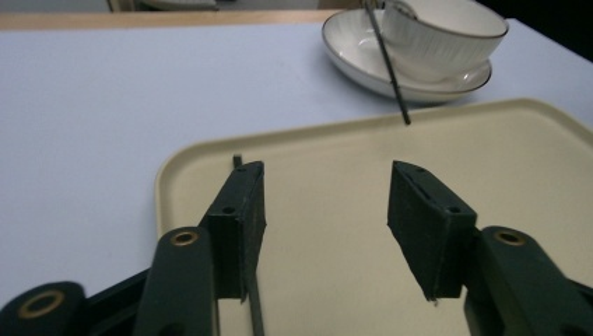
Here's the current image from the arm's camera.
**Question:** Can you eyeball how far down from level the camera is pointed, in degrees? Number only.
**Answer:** 47

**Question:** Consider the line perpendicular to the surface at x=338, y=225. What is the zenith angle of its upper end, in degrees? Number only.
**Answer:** 1

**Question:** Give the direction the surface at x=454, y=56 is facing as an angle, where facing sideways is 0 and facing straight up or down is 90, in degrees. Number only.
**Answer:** 10

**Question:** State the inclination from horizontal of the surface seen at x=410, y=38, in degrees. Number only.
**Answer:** 81

